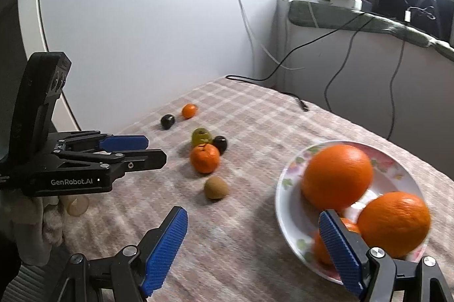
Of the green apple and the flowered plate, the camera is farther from the green apple.
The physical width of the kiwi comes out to 0.028 m.
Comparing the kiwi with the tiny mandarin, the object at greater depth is the tiny mandarin.
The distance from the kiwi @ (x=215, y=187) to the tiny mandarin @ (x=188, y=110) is 0.181 m.
